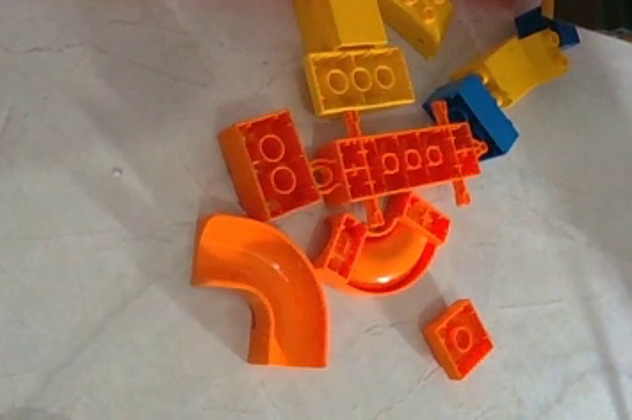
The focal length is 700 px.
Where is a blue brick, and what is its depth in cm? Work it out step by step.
Position in the image: (472, 104)
Edge pixels: (443, 85), (509, 151)
Apparent size = √((509 − 443)² + (151 − 85)²) = 93 px
Real size ≈ 5.3 cm
Distance = focal length × real size / apparent size = 700 × 5.3 / 93 = 39.9 cm
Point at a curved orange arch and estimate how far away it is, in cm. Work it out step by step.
Position in the image: (243, 255)
Edge pixels: (212, 218), (319, 367)
Apparent size = √((319 − 212)² + (367 − 218)²) = 183 px
Real size ≈ 8.5 cm
Distance = focal length × real size / apparent size = 700 × 8.5 / 183 = 32.5 cm
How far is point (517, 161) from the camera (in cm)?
45.3
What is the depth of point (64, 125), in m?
0.302
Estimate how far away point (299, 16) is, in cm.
38.0
